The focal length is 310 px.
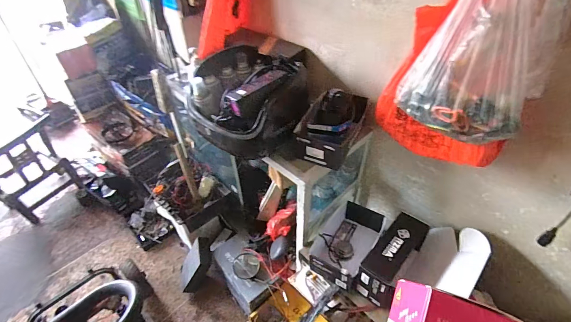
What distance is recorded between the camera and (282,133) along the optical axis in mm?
884

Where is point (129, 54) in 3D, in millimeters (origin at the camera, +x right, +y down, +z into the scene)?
(-890, -609, 1779)

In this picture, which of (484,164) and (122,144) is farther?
(122,144)

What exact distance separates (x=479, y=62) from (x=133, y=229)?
1691 millimetres

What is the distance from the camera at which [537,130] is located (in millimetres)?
713

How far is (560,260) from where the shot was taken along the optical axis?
841 millimetres

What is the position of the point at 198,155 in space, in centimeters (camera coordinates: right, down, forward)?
(-43.1, -2.7, 154.0)

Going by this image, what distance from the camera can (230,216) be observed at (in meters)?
1.542

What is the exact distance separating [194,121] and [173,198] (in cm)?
55.1

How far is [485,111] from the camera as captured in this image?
1.931 feet

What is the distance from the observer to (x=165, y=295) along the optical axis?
148.1 centimetres

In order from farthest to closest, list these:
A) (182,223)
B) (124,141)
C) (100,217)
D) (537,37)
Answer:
(100,217), (124,141), (182,223), (537,37)

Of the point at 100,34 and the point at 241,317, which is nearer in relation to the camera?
the point at 241,317

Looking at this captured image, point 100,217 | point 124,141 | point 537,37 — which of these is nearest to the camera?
point 537,37

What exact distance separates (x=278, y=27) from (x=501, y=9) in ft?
2.427

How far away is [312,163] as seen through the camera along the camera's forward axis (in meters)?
0.905

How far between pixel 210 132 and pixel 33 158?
1371 mm

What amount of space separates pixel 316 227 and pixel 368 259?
273 millimetres

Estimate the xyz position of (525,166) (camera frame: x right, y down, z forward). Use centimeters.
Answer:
(60.0, 1.4, 78.1)

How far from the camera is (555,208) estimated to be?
0.781 m

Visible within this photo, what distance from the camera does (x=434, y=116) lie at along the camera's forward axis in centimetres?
64.2

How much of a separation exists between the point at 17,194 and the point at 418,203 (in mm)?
1999

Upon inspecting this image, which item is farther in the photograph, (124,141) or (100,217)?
(100,217)
